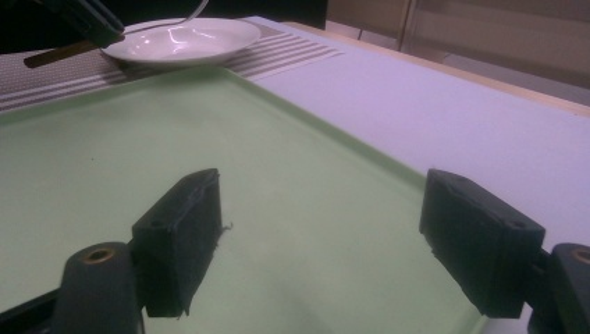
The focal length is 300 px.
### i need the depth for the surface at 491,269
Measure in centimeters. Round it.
It's about 7 cm away.

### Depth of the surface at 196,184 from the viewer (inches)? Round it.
Its depth is about 3 in.

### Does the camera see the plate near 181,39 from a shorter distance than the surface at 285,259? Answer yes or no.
no

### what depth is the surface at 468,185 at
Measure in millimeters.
The surface at 468,185 sits about 85 mm away.

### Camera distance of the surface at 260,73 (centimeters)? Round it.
I'd estimate 40 cm.

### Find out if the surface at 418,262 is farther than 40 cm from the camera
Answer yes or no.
no

